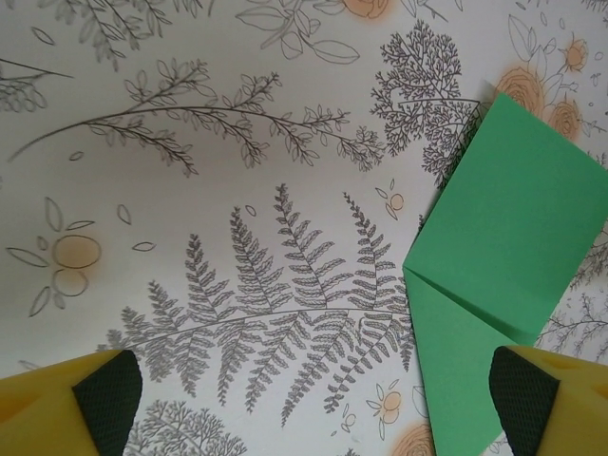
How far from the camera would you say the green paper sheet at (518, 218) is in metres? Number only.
0.187
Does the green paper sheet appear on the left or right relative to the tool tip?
right
